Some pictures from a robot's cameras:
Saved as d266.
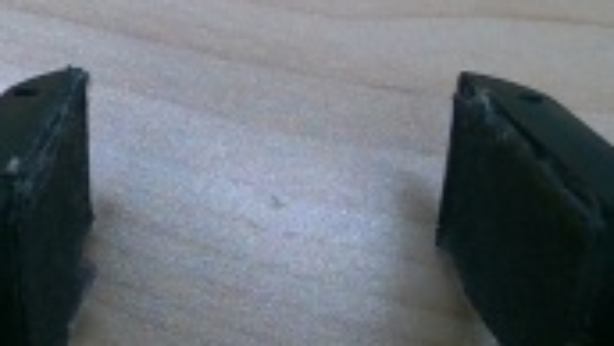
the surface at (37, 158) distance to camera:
72 millimetres
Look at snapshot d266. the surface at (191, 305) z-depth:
104 millimetres
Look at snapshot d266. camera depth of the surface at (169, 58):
119 millimetres
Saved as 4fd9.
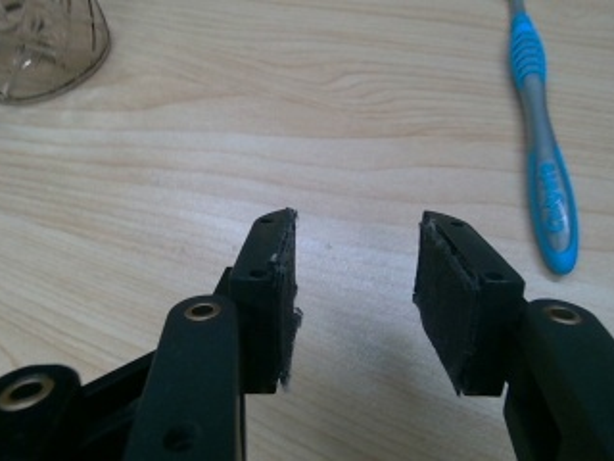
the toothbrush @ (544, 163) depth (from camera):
143 millimetres
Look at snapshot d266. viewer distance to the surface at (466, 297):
109 millimetres
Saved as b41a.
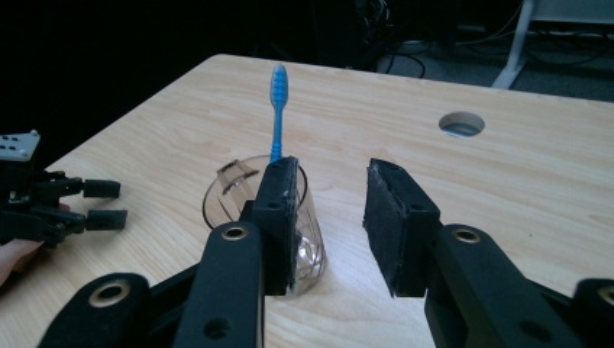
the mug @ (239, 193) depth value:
267 millimetres
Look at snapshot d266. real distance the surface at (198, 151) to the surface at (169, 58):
17 millimetres
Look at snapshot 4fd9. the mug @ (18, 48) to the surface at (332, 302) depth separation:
41 millimetres
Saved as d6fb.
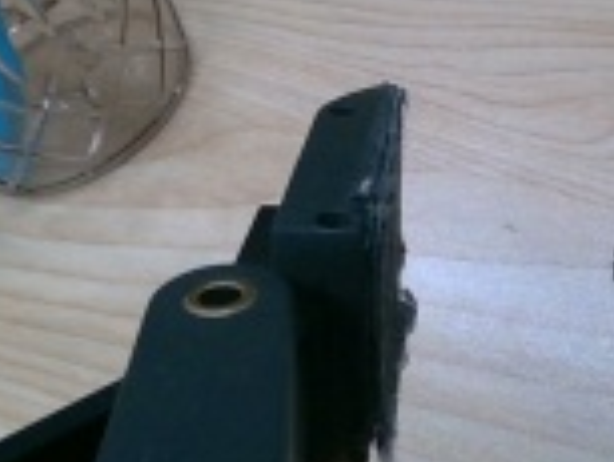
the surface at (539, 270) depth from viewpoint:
175 millimetres
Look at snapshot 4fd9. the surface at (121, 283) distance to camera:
147 millimetres
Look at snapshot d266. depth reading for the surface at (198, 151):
113 millimetres
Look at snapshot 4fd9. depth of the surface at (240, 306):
75 millimetres
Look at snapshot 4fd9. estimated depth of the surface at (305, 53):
198 millimetres
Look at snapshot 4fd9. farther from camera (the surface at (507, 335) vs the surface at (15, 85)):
the surface at (15, 85)
